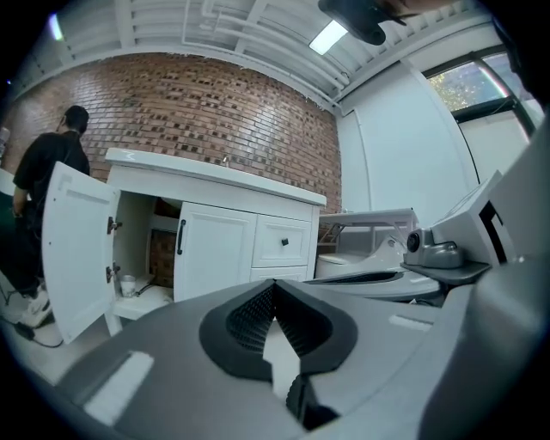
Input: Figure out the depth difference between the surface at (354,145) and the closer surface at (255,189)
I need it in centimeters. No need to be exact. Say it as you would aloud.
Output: eighty-nine centimetres
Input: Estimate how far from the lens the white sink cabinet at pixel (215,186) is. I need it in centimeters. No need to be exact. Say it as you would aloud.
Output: forty-six centimetres
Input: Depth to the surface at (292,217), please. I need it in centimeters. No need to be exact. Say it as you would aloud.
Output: sixty centimetres
